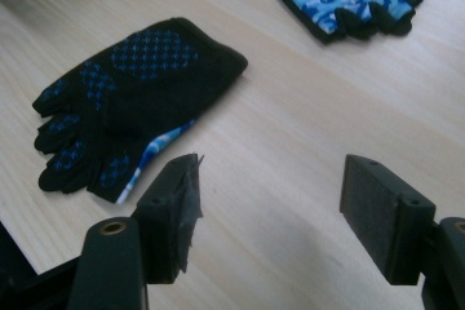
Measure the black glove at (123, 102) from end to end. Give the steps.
Real size ~ 13.3 cm
Endpoints: (42, 189), (195, 26)
Apparent size = sqrt((195 - 42)**2 + (189 - 26)**2) = 224 px
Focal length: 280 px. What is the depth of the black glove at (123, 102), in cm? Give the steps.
Depth = focal length * real size / apparent size = 280 * 13.3 / 224 = 16.6 cm
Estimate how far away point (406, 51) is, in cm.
18.7
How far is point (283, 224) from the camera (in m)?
0.139
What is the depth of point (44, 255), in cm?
13.7
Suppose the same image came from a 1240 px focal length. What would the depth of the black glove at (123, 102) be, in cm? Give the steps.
Depth = focal length * real size / apparent size = 1240 * 13.3 / 224 = 73.6 cm
